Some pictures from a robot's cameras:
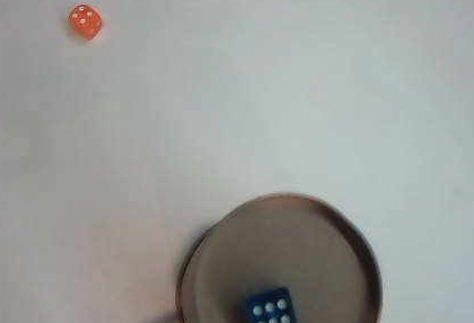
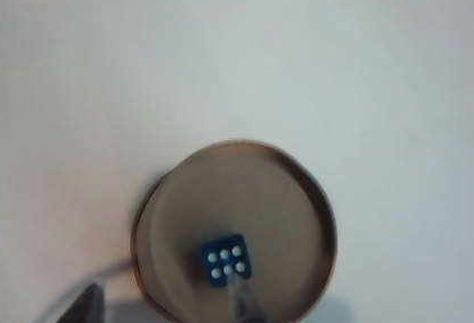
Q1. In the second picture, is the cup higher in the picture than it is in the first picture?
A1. yes

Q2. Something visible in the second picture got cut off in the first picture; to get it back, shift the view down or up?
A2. down

